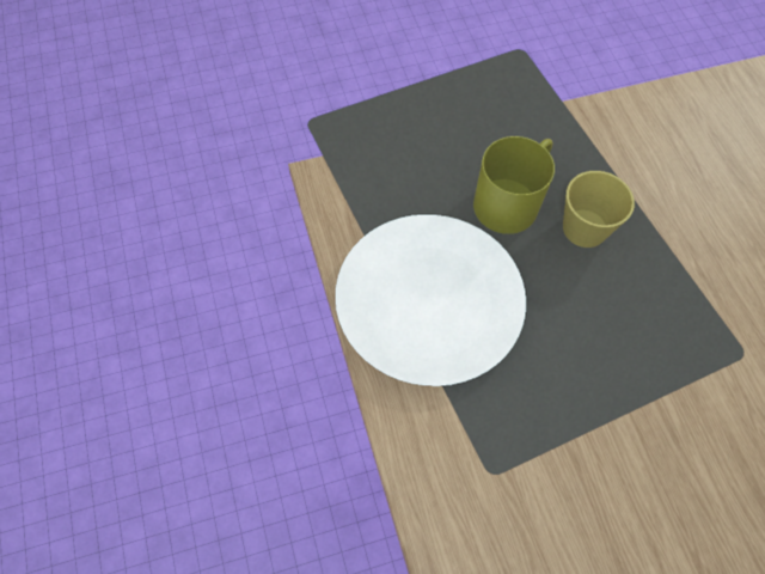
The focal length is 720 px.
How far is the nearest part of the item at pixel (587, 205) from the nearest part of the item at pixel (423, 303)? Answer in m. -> 0.093 metres.
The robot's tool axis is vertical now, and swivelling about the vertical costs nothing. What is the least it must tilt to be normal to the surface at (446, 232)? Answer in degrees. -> 22°.
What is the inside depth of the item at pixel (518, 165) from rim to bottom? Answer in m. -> 0.095 metres.
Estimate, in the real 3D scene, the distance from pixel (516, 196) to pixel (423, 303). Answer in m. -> 0.184 metres.
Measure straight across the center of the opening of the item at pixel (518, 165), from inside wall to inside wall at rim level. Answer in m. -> 0.093 metres.
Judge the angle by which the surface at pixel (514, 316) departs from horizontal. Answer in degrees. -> 23°.
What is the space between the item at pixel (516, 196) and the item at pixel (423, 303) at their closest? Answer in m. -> 0.022 metres.
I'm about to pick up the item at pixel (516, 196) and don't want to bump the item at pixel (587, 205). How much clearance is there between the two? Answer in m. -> 0.024 metres.
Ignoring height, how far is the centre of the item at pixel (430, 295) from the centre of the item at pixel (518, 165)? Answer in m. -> 0.193 metres.
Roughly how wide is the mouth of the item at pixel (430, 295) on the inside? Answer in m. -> 0.244 metres.
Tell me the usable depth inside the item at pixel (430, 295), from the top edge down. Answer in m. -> 0.016 metres.
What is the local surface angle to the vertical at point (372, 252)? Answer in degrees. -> 68°.
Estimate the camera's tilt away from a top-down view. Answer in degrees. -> 27°.
